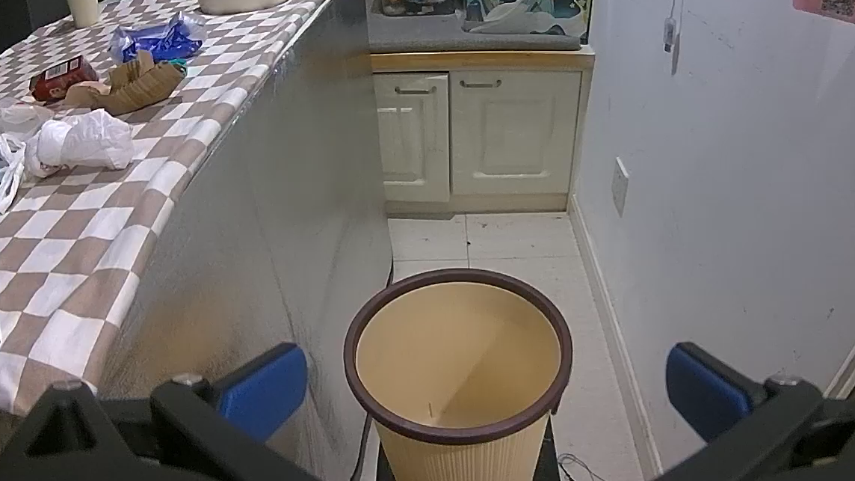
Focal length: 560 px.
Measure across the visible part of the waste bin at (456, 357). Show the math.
Physical size ~ 22.1 cm
Opposite edges: (348, 383), (566, 383)
Apparent size = 566 - 348 = 218 px
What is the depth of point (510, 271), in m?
1.454
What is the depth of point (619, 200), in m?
1.191
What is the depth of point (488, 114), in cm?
146.2
